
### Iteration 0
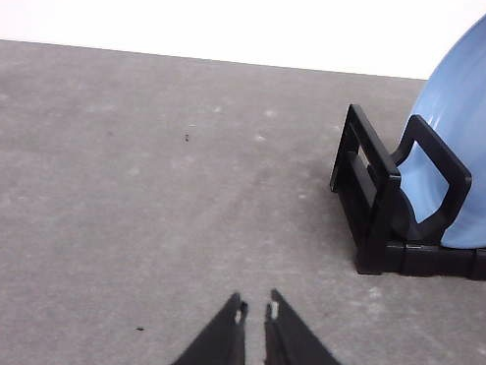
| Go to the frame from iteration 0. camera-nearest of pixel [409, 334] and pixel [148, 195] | Pixel [409, 334]. |

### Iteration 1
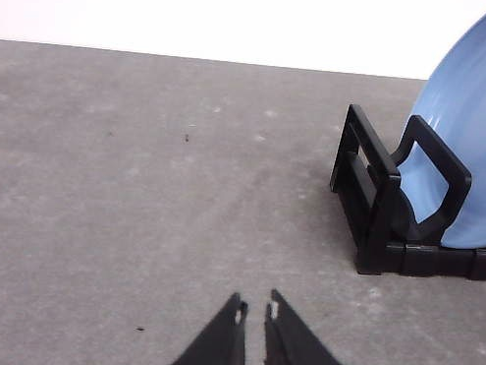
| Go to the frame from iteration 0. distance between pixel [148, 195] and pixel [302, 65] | 44 cm. |
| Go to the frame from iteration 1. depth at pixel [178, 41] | 70 cm. |
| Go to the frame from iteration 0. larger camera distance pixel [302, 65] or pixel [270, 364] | Pixel [302, 65]. |
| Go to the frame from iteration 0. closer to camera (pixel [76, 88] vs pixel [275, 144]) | Pixel [275, 144]. |
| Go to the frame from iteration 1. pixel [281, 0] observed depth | 67 cm. |
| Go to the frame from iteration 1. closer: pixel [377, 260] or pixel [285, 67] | Pixel [377, 260]. |
